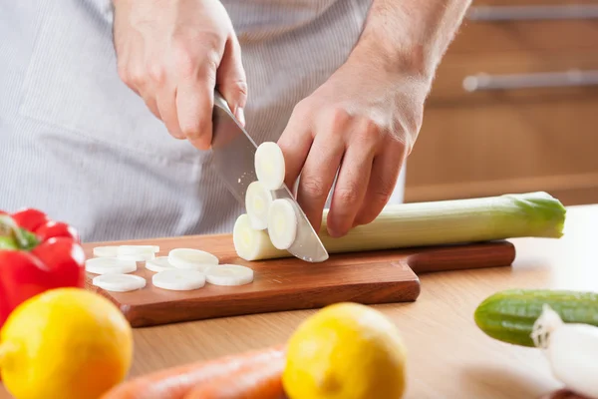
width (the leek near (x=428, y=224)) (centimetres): 3.2
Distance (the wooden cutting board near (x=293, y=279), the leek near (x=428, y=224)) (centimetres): 15.1
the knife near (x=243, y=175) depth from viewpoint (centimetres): 111.3
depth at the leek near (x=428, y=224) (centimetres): 112.5
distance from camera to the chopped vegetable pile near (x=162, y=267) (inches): 41.1
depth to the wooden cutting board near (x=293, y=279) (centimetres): 103.1
